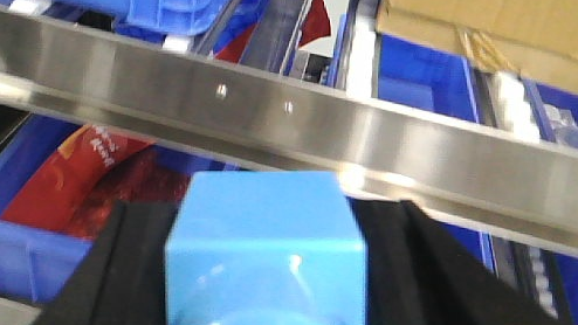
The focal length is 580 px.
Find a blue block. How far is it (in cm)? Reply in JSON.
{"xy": [267, 255], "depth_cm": 9.0}
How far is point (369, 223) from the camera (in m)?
0.10
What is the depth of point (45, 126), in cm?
112.3
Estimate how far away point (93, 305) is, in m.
0.09
